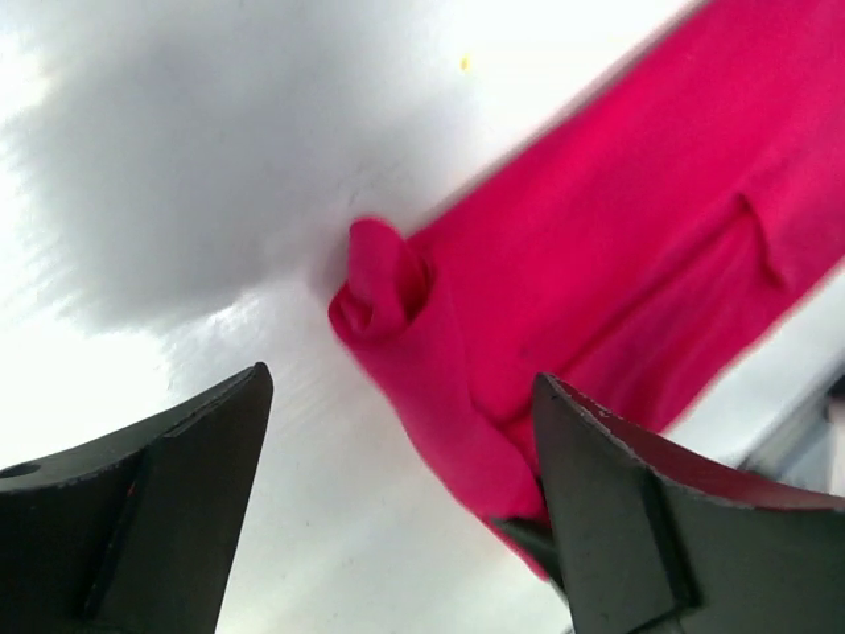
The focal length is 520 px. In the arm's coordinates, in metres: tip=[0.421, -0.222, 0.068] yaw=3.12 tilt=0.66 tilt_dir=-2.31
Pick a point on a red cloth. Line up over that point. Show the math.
Red cloth: pixel (650, 237)
Going straight down, the gripper lands at: (347, 324)
Error right in the image ≈ 0.155 m
Error up in the image ≈ 0.016 m
Image right, in the arm's axes = (cos(yaw), sin(yaw)) = (cos(3.12), sin(3.12)) = (-1.000, 0.022)
Image up, in the arm's axes = (-sin(yaw), cos(yaw)) = (-0.022, -1.000)
Move = error right × image right + error up × image up = 0.155 × (-1.000, 0.022) + 0.016 × (-0.022, -1.000) = (-0.155, -0.013) m
New position = tip + move = (0.421, -0.222) + (-0.155, -0.013) = (0.266, -0.235) m
Distance to move = √((-0.155)² + (-0.013)²) = 0.156 m
Lined up before moving (within 0.02 m)? 0.156 ≥ 0.02, so no
